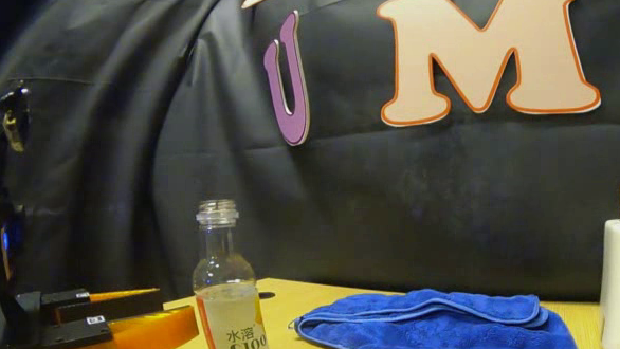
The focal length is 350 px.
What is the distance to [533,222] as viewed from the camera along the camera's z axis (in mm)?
484

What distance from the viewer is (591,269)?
1.344ft

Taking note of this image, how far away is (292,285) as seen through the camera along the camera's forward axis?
0.782 meters

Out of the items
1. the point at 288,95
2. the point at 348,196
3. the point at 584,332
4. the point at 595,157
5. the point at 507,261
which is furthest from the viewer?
the point at 288,95

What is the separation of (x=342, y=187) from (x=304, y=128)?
0.544 ft

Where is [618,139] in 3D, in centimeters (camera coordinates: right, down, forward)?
(48.6, -9.9, 39.3)

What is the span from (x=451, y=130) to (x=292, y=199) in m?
0.390

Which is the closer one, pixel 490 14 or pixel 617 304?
pixel 617 304

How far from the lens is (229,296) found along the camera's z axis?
0.952 ft

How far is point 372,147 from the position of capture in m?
0.681

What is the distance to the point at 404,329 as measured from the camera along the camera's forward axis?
403 mm

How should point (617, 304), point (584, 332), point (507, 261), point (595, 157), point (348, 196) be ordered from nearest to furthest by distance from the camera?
point (617, 304)
point (584, 332)
point (595, 157)
point (507, 261)
point (348, 196)

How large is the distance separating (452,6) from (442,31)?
74mm

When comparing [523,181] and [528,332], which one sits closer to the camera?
[528,332]

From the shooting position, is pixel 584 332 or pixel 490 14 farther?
pixel 490 14

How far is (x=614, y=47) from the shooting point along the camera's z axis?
1.316ft

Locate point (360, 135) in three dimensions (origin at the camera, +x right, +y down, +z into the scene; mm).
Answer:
(99, -89, 694)

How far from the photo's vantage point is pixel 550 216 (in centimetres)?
46.5

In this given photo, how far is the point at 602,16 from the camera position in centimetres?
41.4

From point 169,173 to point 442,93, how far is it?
745 mm

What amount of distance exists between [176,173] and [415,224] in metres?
0.673

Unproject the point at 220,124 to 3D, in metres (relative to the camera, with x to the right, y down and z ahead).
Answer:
(-0.265, -0.166, 0.960)

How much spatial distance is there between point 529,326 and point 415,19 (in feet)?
2.264
